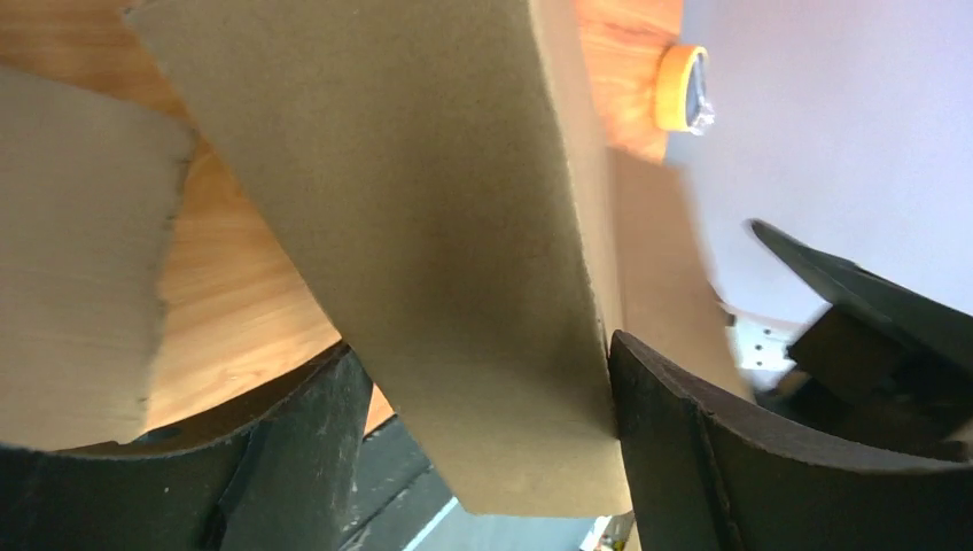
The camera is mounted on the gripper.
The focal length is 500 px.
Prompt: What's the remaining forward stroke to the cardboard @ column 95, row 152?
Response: about 4.6cm

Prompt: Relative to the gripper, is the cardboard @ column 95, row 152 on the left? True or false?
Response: true

